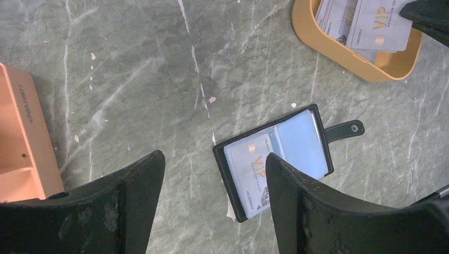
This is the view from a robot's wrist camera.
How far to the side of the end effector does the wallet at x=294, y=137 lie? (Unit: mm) Right by 95 millimetres
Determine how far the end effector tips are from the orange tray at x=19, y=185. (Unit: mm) 186 millimetres
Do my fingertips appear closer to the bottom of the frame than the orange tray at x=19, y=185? No
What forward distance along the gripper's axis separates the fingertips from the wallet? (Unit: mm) 97 millimetres
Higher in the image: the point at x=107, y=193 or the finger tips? The finger tips
